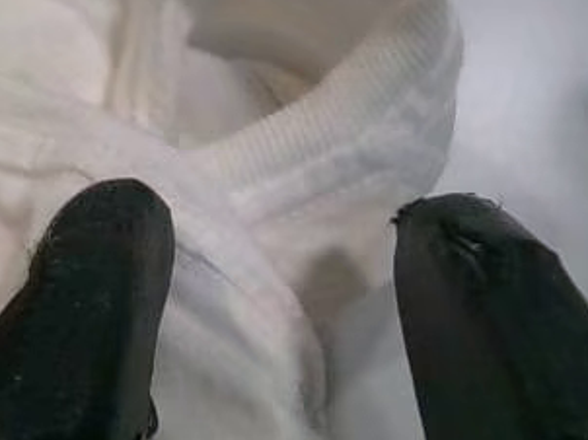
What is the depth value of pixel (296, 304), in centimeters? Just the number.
11.7
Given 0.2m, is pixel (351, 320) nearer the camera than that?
Yes.
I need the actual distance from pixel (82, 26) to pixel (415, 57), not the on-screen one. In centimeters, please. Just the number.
6.3
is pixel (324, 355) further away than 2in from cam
Yes.
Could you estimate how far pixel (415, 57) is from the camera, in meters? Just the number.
0.126
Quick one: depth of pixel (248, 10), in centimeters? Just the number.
14.3
